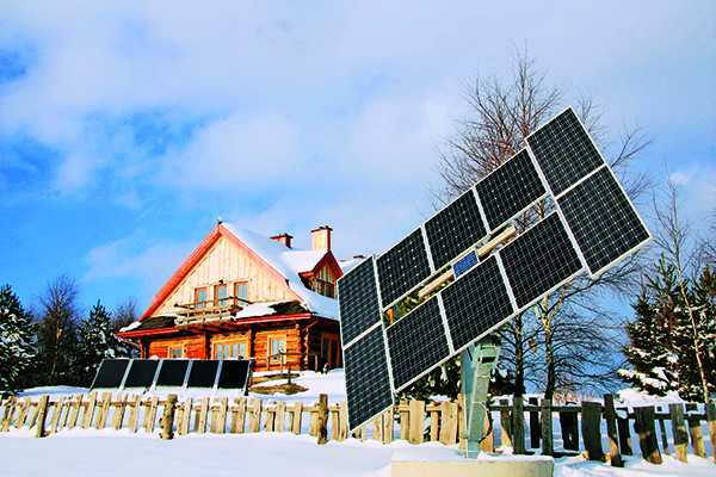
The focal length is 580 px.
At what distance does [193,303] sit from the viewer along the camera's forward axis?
3372 cm

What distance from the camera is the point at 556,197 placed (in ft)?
25.1

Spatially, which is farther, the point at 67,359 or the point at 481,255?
the point at 67,359

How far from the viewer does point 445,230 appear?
865 cm

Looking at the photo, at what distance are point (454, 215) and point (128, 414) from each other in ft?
44.6

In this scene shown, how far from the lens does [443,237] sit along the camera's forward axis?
28.0ft

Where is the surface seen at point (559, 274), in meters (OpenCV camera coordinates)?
(2.34, 0.42, 6.76)

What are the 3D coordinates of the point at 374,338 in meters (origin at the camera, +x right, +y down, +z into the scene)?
(0.22, 1.38, 8.05)

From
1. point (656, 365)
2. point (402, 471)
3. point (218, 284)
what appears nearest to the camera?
point (402, 471)

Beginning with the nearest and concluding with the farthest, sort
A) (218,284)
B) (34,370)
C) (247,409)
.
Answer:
1. (247,409)
2. (218,284)
3. (34,370)

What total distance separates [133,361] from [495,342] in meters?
16.1

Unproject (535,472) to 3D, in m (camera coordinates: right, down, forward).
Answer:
(2.00, 2.65, 6.56)

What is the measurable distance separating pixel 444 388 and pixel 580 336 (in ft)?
21.0

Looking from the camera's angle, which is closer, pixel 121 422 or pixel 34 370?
pixel 121 422

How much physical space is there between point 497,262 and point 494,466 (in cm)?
243

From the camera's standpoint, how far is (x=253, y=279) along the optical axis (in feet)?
108

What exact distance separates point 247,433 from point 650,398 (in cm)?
2042

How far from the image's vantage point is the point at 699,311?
998 inches

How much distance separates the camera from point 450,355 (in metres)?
6.83

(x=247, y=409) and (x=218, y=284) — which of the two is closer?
(x=247, y=409)

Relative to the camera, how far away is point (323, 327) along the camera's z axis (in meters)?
31.3

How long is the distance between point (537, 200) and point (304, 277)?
25965 millimetres

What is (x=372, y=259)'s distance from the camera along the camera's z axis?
9.20 meters
